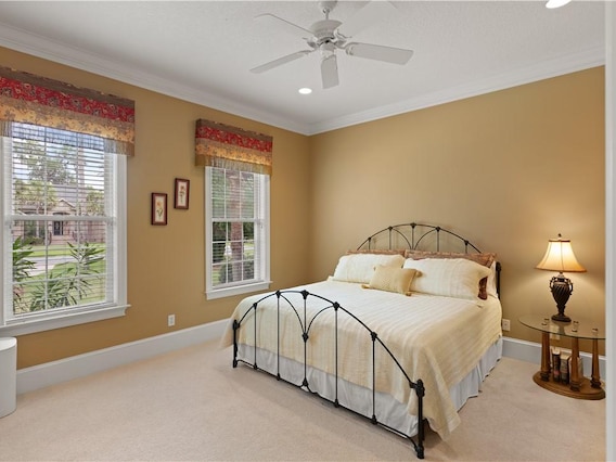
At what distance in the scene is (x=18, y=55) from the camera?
9.20 ft

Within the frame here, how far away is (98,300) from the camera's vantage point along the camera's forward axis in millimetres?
3345

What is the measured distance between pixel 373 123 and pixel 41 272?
410 cm

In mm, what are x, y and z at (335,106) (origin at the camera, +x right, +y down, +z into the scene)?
(357, -1630, 4661)

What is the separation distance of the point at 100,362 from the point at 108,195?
159cm

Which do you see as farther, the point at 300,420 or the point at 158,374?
the point at 158,374

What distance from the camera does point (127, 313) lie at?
3.48m

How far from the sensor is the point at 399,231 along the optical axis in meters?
4.60

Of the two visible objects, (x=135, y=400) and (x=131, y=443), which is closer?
(x=131, y=443)

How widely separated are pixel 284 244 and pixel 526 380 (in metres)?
3.22

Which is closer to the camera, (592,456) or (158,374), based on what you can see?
(592,456)

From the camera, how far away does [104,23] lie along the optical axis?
105 inches

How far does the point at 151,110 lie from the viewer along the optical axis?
12.0 feet

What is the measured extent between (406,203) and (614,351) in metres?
4.19

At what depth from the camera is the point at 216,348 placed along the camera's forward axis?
3.91 m

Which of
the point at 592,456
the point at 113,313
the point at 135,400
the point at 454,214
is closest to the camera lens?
the point at 592,456

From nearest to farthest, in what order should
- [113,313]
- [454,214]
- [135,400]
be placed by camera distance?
[135,400] → [113,313] → [454,214]

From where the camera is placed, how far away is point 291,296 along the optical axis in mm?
3256

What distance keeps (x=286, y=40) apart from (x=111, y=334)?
3144mm

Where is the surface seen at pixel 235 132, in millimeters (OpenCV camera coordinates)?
(-909, -1231, 4406)

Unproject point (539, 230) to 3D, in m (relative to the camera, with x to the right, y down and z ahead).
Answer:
(2.29, -0.01, 3.60)

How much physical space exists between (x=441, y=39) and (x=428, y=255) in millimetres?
2156

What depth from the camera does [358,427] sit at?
2.42 meters
